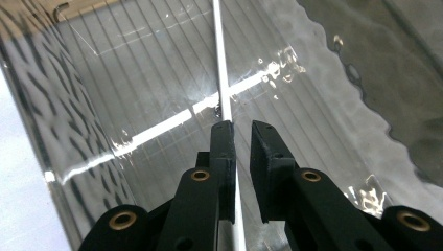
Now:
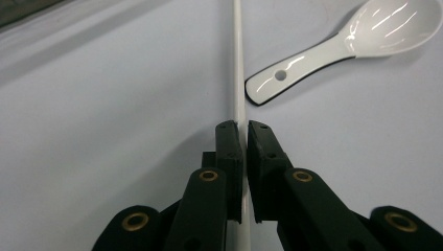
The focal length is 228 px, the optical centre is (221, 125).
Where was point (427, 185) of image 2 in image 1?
out of view
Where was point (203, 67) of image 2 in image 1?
out of view
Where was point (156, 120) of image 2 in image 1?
out of view
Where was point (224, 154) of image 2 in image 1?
on the gripper
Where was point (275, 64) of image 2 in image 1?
out of view
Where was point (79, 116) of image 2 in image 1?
out of view
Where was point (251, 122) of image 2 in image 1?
on the gripper
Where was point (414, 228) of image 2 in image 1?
on the gripper
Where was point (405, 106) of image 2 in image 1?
out of view
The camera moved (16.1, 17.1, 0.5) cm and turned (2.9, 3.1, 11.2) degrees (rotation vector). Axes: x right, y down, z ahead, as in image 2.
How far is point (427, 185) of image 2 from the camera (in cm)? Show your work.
Same point in image 1: out of view, so can't triangulate
Depth ≈ 12.9 cm
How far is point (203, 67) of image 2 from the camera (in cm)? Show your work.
Same point in image 1: out of view, so can't triangulate
Depth ≈ 13.6 cm
